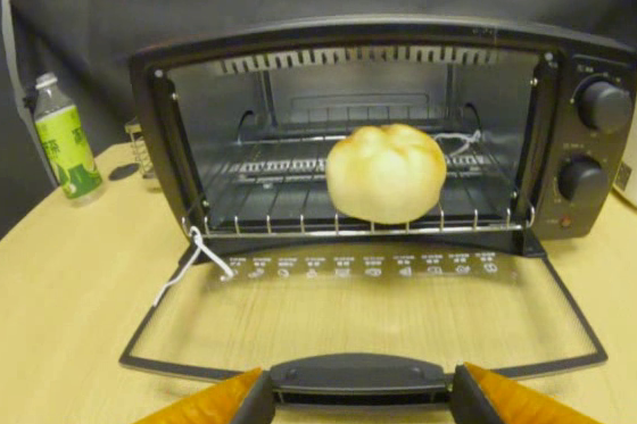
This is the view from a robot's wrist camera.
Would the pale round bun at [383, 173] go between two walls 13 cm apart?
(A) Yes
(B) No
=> A
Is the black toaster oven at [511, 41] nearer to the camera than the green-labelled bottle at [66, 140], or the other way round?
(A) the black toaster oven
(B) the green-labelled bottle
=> A
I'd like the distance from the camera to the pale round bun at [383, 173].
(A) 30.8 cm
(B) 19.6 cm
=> B
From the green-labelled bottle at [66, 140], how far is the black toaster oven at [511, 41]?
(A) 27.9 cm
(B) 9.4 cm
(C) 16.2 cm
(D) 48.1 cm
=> D
